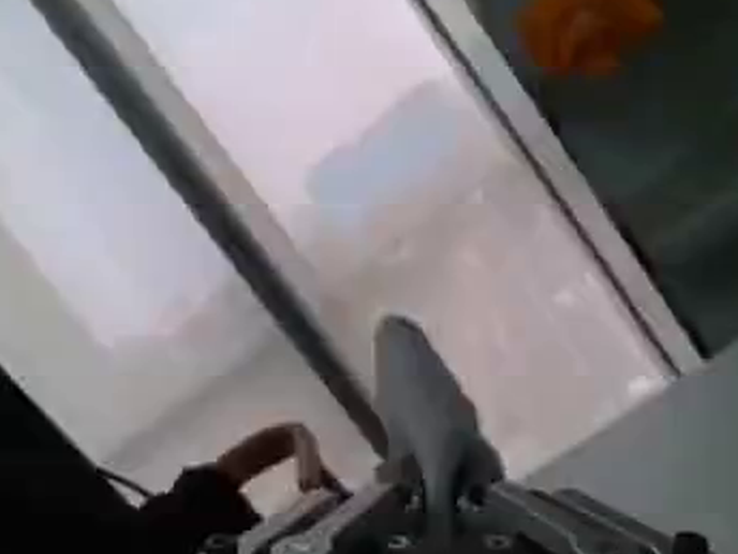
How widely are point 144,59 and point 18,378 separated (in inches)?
36.46

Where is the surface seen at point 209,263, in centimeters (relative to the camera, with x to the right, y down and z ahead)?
(-40.6, -3.4, 182.7)

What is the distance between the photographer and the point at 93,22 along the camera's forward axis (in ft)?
5.65

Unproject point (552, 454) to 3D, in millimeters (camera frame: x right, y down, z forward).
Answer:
(471, 454, 1786)

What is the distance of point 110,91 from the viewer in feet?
5.77

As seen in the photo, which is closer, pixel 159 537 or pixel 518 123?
pixel 518 123

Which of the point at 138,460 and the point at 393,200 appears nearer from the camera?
the point at 393,200

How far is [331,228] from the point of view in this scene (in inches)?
68.97

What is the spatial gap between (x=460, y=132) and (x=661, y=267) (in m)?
0.68

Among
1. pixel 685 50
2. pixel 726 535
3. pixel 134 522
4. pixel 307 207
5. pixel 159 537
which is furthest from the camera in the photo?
pixel 307 207

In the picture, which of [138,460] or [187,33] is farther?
[138,460]

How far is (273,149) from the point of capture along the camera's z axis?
1733 mm

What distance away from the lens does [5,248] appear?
187.4 centimetres

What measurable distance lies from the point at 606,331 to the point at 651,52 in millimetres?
649

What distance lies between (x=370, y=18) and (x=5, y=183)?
1.02m

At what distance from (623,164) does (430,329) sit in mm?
612

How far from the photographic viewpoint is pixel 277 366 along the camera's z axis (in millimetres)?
1859

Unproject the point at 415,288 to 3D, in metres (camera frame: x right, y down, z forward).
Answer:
(0.116, 0.030, 1.749)

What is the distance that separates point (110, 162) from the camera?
5.914 feet

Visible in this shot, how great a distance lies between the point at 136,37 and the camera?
1.72m

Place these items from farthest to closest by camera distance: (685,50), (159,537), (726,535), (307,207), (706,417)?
(307,207) > (159,537) > (685,50) > (706,417) > (726,535)

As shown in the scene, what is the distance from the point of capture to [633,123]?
141.7 cm

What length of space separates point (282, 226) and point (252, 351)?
34.3 cm
